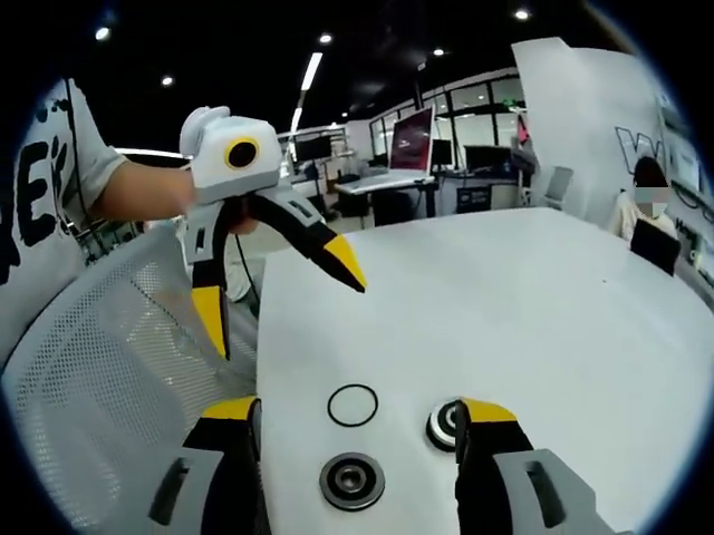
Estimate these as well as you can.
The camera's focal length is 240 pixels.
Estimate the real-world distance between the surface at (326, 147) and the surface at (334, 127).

As the crow flies, the surface at (326, 147) to the surface at (334, 127) is 2.12 m.

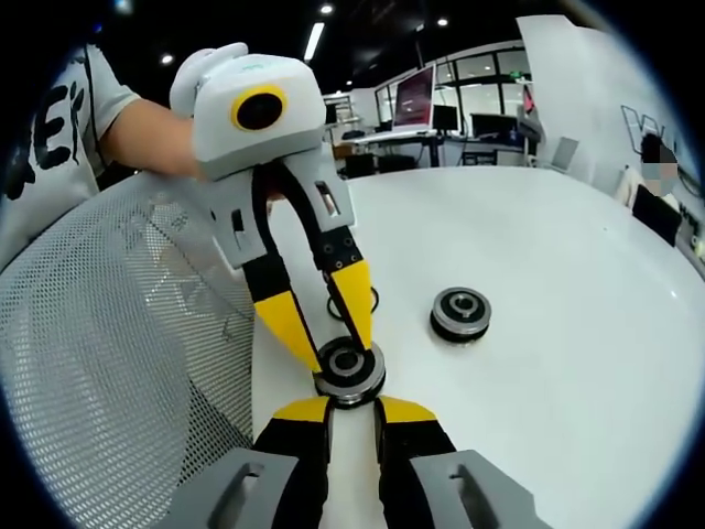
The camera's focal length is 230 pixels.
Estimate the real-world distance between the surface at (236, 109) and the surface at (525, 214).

As the crow flies, the surface at (236, 109) to the surface at (525, 214) is 0.40 m.

